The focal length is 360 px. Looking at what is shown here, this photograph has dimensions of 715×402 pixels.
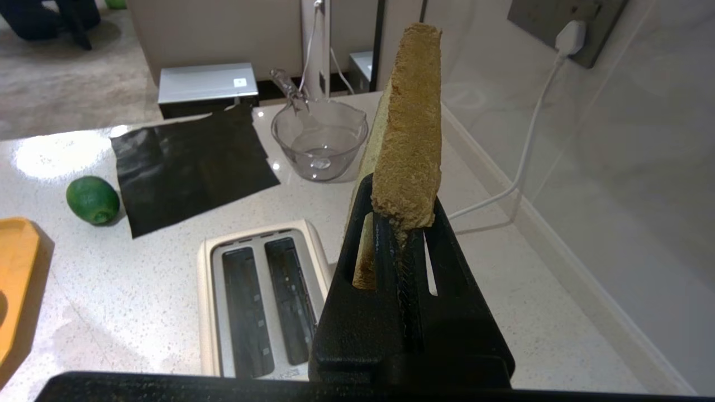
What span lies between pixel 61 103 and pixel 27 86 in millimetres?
325

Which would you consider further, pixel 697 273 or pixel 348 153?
pixel 348 153

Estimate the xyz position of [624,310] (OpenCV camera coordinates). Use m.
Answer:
(0.353, 0.143, 0.474)

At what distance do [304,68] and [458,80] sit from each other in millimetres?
1709

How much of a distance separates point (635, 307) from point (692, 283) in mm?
85

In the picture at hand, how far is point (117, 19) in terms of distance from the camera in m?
2.875

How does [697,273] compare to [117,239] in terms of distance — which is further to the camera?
[117,239]

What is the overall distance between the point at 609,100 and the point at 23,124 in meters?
2.609

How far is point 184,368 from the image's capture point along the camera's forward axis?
43.4 centimetres

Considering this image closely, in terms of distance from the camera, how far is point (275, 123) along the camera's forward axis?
63.2 cm

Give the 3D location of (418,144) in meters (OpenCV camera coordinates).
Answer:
(0.017, -0.017, 0.104)

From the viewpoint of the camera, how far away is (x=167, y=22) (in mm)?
1742

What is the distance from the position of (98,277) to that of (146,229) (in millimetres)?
96

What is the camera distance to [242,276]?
34.6cm

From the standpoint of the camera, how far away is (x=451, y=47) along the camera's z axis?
2.381 ft

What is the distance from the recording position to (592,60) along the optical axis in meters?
0.438

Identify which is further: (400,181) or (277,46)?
(277,46)

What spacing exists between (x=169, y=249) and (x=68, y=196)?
0.170 m

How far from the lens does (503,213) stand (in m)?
0.645

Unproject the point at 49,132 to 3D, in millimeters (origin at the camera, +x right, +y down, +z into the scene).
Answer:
(-1647, -377, 1900)

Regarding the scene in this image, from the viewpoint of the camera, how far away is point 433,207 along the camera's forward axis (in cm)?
9.6

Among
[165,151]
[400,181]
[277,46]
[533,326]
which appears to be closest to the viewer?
[400,181]

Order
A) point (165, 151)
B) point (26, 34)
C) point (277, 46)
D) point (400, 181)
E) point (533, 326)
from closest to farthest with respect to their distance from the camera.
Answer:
point (400, 181) → point (533, 326) → point (165, 151) → point (277, 46) → point (26, 34)
